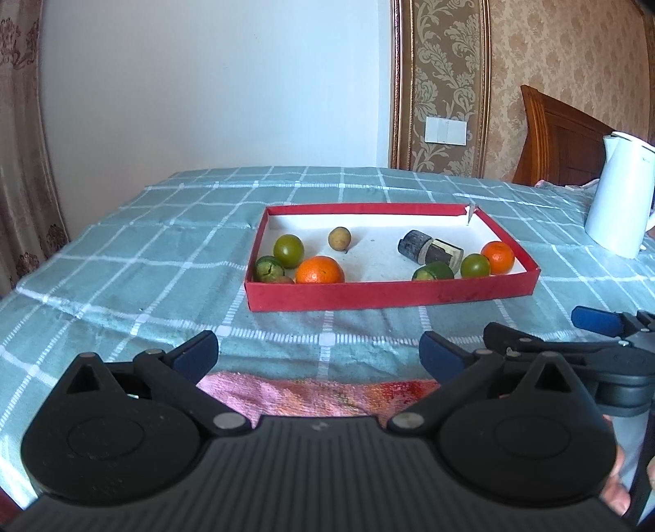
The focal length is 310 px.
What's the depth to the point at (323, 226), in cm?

Approx. 42.6 centimetres.

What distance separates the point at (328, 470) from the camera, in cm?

Approx. 4.6 centimetres.

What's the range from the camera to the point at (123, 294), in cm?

Approx. 29.1 centimetres.

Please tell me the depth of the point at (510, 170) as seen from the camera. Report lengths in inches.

Approx. 43.0 inches.

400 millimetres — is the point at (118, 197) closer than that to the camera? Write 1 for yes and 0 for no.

0

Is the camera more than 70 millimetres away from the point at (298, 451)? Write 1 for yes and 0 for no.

0

